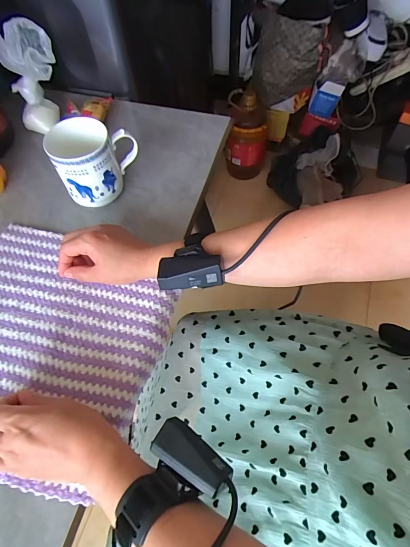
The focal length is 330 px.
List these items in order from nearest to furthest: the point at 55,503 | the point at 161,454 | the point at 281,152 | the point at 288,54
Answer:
the point at 161,454
the point at 55,503
the point at 288,54
the point at 281,152

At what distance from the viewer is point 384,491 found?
29.2 centimetres

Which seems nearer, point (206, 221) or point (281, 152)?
point (206, 221)

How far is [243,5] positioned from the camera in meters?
1.036

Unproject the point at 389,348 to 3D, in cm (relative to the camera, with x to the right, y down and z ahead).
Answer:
(22.4, 9.1, 40.2)

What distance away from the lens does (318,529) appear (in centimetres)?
32.9

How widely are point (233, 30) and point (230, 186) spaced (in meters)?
0.487

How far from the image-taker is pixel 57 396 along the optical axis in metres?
0.367

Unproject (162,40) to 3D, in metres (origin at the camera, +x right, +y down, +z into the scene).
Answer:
(-0.131, -0.721, 1.022)

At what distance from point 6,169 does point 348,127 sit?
3.650ft

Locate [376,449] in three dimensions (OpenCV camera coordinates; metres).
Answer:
(0.162, 0.166, 0.312)

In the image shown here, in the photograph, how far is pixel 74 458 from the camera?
301 mm

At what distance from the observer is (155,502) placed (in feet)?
0.837

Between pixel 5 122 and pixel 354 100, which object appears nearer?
pixel 5 122

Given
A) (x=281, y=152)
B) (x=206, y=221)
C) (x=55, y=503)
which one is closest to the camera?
(x=55, y=503)

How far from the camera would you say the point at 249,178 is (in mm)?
1345

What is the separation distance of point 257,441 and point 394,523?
196 millimetres

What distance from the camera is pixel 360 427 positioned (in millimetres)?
338

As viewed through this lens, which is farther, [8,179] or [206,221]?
[206,221]

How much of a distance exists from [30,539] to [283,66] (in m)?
1.219

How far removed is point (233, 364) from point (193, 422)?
0.115m

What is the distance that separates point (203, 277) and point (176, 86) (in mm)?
1070

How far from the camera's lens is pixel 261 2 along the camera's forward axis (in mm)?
1121
